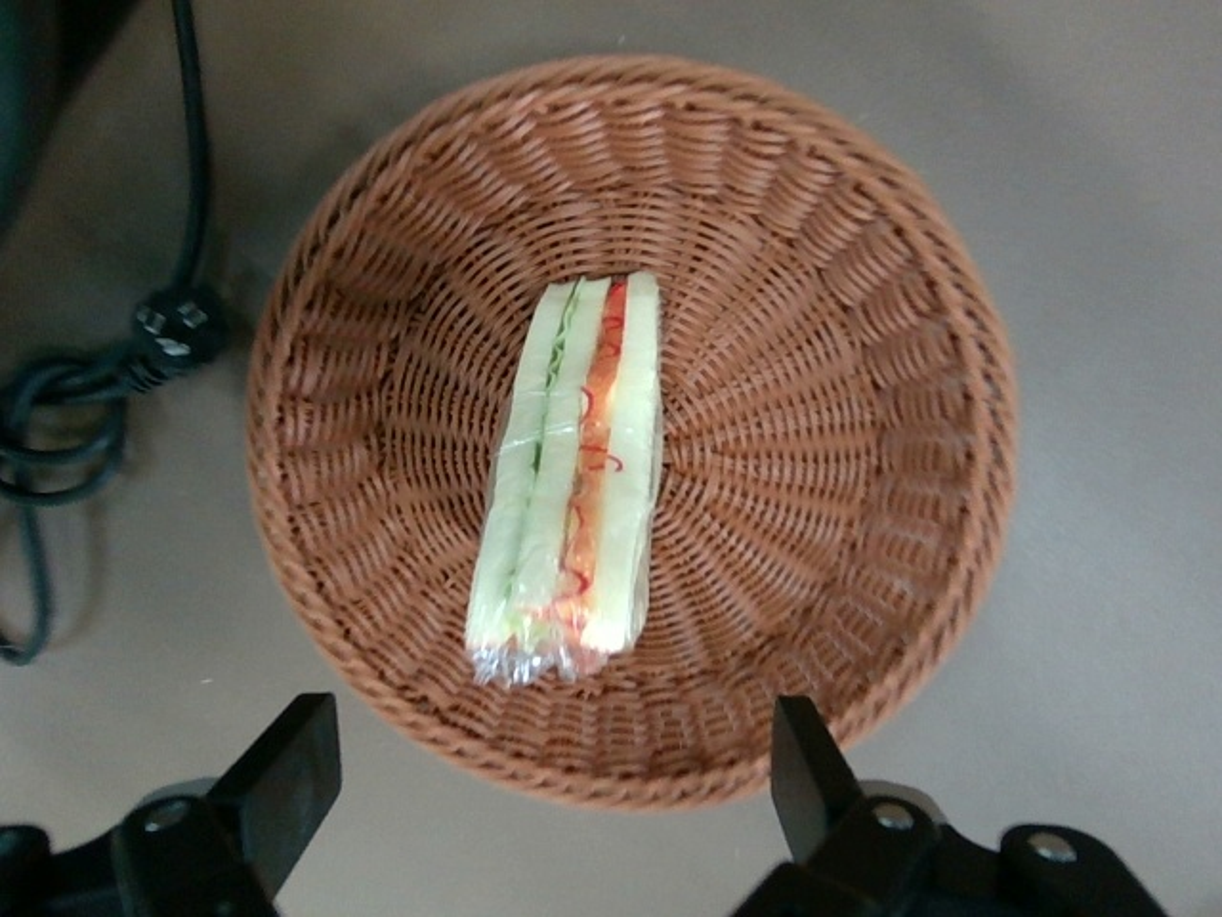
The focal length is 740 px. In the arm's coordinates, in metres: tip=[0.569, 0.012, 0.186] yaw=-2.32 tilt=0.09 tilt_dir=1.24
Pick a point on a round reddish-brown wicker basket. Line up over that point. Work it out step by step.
Round reddish-brown wicker basket: pixel (837, 390)
Going straight down, the gripper lands at: (590, 602)
Error right in the picture ≈ 0.093 m
Error up in the picture ≈ 0.053 m
Picture right, in the arm's axes = (cos(yaw), sin(yaw)) = (cos(-2.32), sin(-2.32)) = (-0.681, -0.732)
Picture up, in the arm's axes = (-sin(yaw), cos(yaw)) = (0.732, -0.681)
Move = error right · picture right + error up · picture up = 0.093 · (-0.681, -0.732) + 0.053 · (0.732, -0.681) = (-0.025, -0.104) m
Target = tip + move = (0.569, 0.012) + (-0.025, -0.104) = (0.544, -0.092) m
Length of the move = √((-0.025)² + (-0.104)²) = 0.107 m
Lined up to begin with (within 0.02 m)? 0.107 ≥ 0.02, so no
